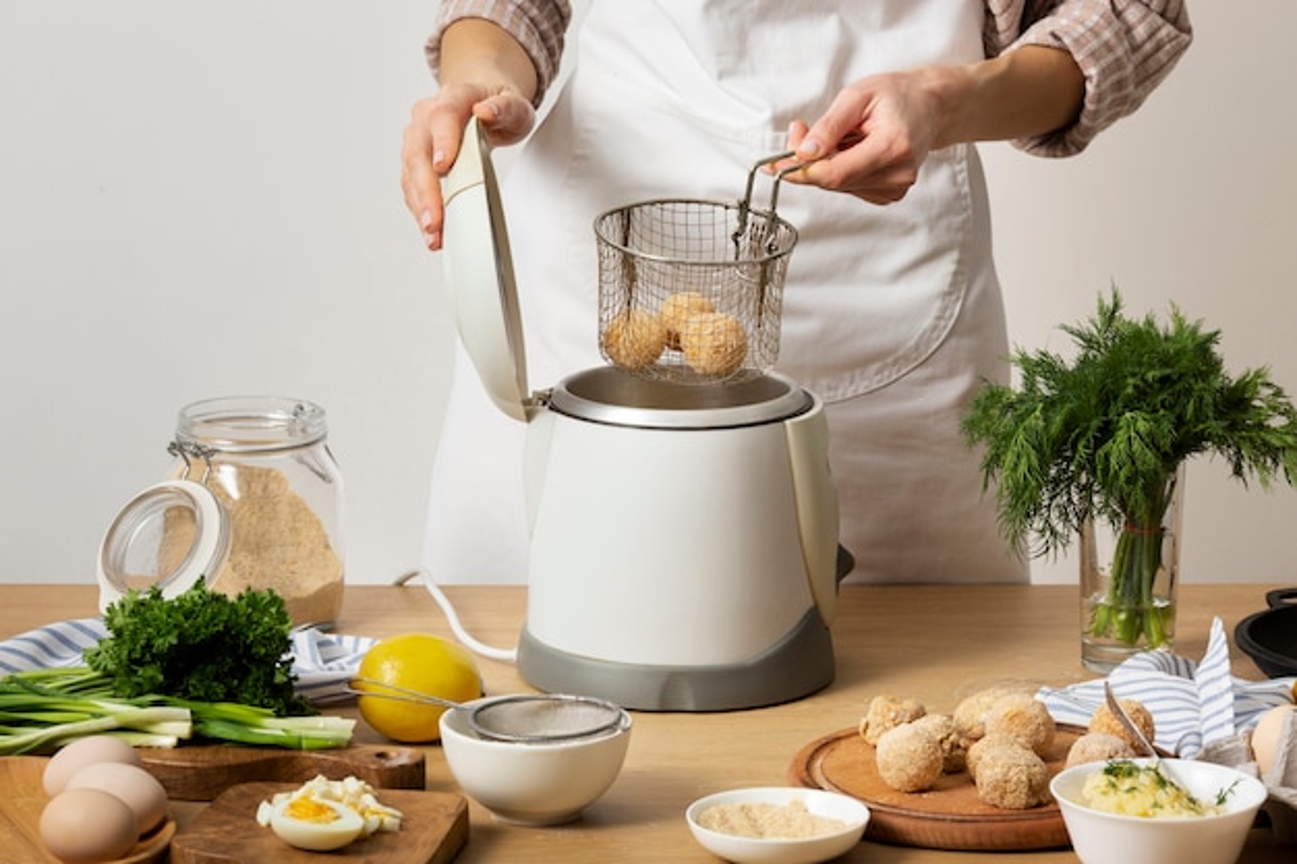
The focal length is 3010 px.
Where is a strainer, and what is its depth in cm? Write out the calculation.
Location: (516, 713)
Edge pixels: (351, 688), (626, 726)
Apparent size = √((626 − 351)² + (726 − 688)²) = 278 px
True size ≈ 17.0 cm
Distance from the camera = focal length × true size ÷ apparent size = 3010 × 17.0 ÷ 278 = 184.1 cm
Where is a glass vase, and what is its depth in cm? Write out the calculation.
Location: (1132, 581)
Edge pixels: (1103, 672), (1182, 465)
Apparent size = √((1182 − 1103)² + (672 − 465)²) = 222 px
True size ≈ 15.2 cm
Distance from the camera = focal length × true size ÷ apparent size = 3010 × 15.2 ÷ 222 = 206.1 cm
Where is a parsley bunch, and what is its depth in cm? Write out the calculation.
Location: (202, 649)
Edge pixels: (88, 649), (291, 659)
Apparent size = √((291 − 88)² + (659 − 649)²) = 203 px
True size ≈ 12.8 cm
Distance from the camera = focal length × true size ÷ apparent size = 3010 × 12.8 ÷ 203 = 189.8 cm
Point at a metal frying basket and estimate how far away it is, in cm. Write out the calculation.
Location: (695, 286)
Edge pixels: (606, 359), (800, 166)
Apparent size = √((800 − 606)² + (359 − 166)²) = 274 px
True size ≈ 18.7 cm
Distance from the camera = focal length × true size ÷ apparent size = 3010 × 18.7 ÷ 274 = 205.4 cm
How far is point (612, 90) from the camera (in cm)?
245.5
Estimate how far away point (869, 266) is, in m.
2.418
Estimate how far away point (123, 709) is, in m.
1.868
